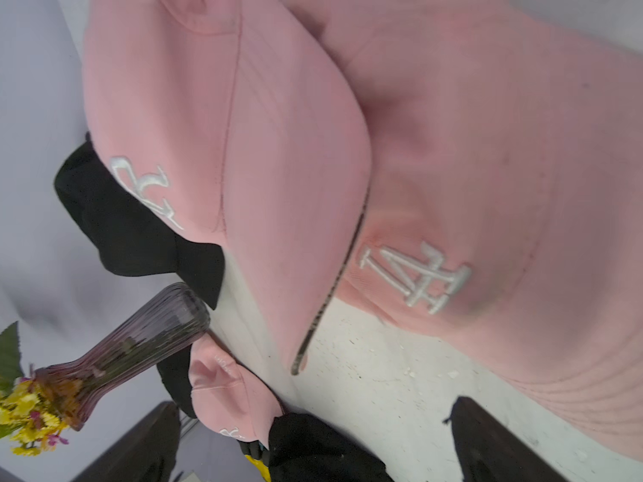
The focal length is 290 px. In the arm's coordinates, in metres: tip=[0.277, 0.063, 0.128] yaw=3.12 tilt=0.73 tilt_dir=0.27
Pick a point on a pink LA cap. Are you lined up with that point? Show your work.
Pink LA cap: at (529, 161)
Spot straight below the gripper: (448, 245)
Error right in the image ≈ 0.023 m
Error up in the image ≈ 0.064 m
Image right, in the arm's axes = (cos(yaw), sin(yaw)) = (cos(3.12), sin(3.12)) = (-1.000, 0.022)
Image up, in the arm's axes = (-sin(yaw), cos(yaw)) = (-0.022, -1.000)
Move = error right × image right + error up × image up = 0.023 × (-1.000, 0.022) + 0.064 × (-0.022, -1.000) = (-0.024, -0.063) m
Goal = tip + move = (0.277, 0.063) + (-0.024, -0.063) = (0.253, 0.000) m
Length of the move = √((-0.024)² + (-0.063)²) = 0.067 m
Lined up (within 0.02 m)? 0.067 ≥ 0.02, so no
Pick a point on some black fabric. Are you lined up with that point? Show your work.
Black fabric: at (327, 476)
Spot straight below the gripper: (448, 245)
Error right in the image ≈ -0.035 m
Error up in the image ≈ -0.314 m
Image right, in the arm's axes = (cos(yaw), sin(yaw)) = (cos(3.12), sin(3.12)) = (-1.000, 0.022)
Image up, in the arm's axes = (-sin(yaw), cos(yaw)) = (-0.022, -1.000)
Move = error right × image right + error up × image up = -0.035 × (-1.000, 0.022) + (-0.314) × (-0.022, -1.000) = (0.042, 0.313) m
Goal = tip + move = (0.277, 0.063) + (0.042, 0.313) = (0.319, 0.376) m
Length of the move = √(0.042² + 0.313²) = 0.316 m
Lined up (within 0.02 m)? 0.316 ≥ 0.02, so no
